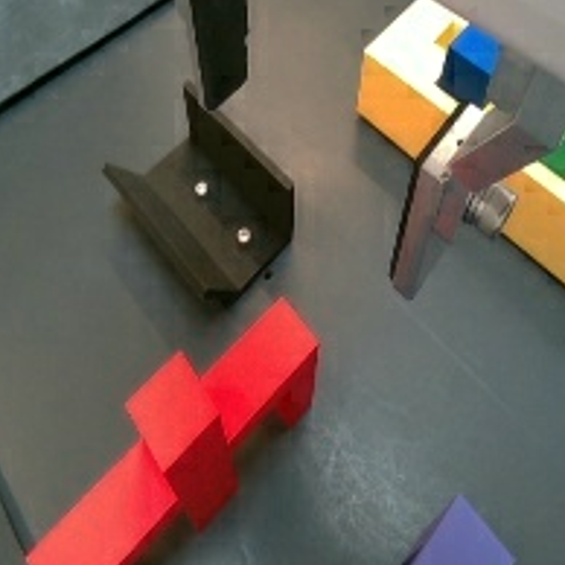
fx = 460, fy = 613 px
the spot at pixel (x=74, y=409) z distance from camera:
12 in
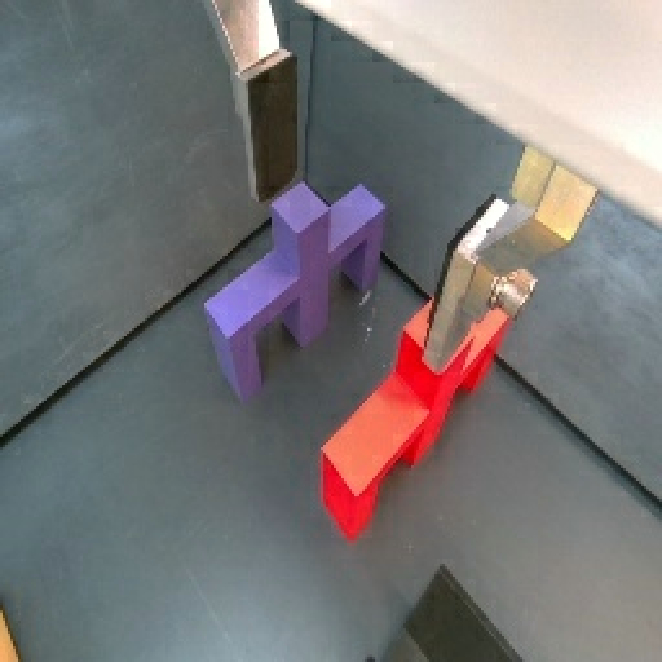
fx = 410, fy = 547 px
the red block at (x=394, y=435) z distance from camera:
10 in
